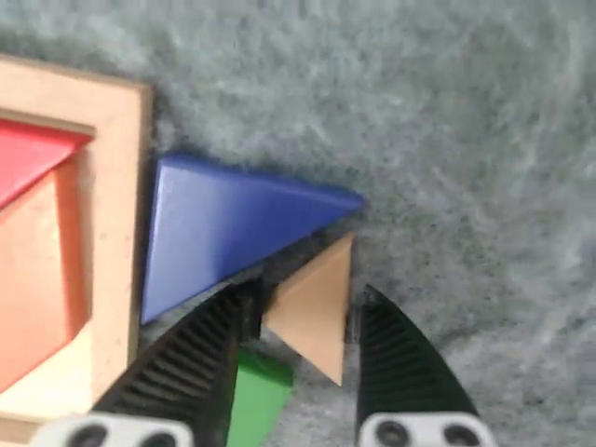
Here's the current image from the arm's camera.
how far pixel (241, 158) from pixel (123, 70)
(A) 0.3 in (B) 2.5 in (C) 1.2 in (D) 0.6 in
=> C
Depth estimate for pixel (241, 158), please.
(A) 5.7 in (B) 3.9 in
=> B
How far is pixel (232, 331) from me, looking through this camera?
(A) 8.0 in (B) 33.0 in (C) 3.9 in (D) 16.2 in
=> C
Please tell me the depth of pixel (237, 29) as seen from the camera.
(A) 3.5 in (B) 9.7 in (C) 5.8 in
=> A
